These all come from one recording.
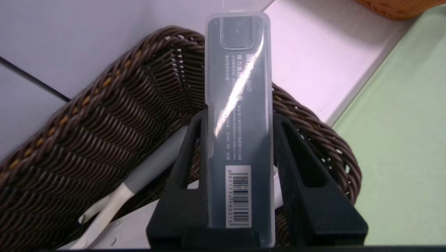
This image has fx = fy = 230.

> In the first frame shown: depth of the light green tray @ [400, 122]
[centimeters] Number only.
26.0
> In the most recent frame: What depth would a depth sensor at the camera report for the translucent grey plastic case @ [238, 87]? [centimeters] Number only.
15.5
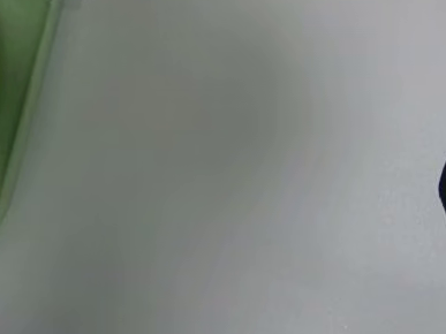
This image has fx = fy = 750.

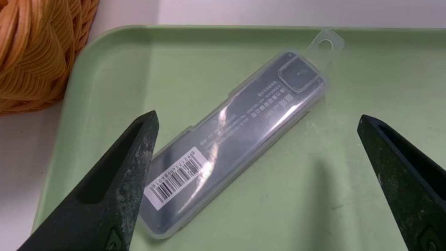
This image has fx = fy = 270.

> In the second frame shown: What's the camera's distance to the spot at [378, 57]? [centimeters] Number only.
27.4
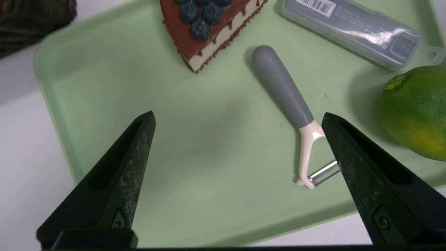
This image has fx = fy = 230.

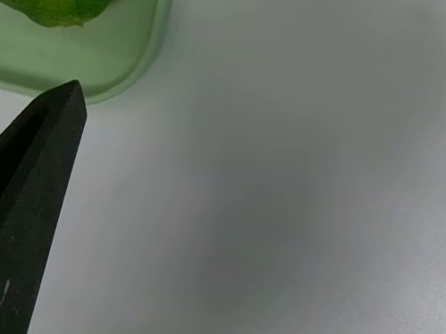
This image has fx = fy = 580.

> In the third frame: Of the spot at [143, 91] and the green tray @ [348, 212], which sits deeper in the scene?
spot at [143, 91]
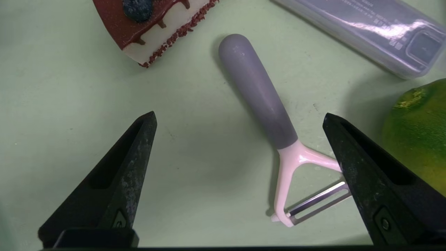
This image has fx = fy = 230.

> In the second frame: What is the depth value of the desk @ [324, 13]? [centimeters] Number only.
27.5
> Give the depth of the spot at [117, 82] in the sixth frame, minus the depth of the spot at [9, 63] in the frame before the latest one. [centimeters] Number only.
-7.9
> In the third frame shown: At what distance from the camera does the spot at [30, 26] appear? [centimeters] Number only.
9.0
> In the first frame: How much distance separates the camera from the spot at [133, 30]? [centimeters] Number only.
16.9
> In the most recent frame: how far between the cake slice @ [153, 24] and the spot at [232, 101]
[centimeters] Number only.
7.5
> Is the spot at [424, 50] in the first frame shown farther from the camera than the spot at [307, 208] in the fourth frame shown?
yes
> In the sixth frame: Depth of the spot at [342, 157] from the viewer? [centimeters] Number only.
10.2
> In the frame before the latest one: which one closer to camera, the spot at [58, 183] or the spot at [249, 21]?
spot at [58, 183]
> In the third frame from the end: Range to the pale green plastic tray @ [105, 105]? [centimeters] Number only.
24.0
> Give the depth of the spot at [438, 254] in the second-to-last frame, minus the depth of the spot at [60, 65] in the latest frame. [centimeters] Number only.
3.9
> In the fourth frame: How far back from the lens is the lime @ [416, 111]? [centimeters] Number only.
16.5
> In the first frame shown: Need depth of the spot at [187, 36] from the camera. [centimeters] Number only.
17.8
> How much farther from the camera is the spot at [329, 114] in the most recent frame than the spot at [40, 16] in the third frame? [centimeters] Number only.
2.5
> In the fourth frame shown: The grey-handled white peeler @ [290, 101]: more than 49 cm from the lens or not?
no
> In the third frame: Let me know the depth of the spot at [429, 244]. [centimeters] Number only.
7.3
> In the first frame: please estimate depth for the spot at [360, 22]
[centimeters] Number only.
30.8
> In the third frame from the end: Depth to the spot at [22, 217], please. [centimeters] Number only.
25.3
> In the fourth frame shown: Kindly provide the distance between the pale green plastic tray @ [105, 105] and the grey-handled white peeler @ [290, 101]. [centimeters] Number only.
19.2
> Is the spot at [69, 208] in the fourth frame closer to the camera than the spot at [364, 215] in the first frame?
yes
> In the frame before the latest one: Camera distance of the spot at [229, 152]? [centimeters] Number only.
23.1
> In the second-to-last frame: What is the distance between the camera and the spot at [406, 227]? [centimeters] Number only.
21.6
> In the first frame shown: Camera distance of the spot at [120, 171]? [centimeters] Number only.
23.5
